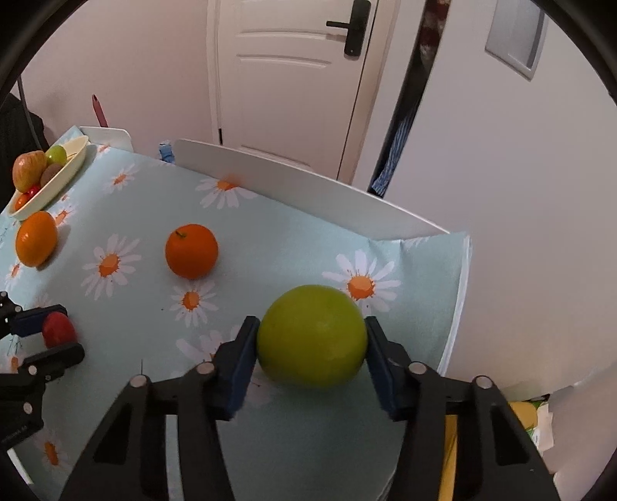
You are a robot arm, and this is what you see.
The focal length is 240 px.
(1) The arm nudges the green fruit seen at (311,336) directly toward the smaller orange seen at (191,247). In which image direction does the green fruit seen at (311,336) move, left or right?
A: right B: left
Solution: B: left
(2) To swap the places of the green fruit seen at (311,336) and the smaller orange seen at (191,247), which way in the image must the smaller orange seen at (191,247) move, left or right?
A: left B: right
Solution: B: right
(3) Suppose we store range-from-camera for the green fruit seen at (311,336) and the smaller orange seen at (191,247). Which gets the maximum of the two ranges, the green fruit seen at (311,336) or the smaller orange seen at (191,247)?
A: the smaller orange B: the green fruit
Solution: A: the smaller orange
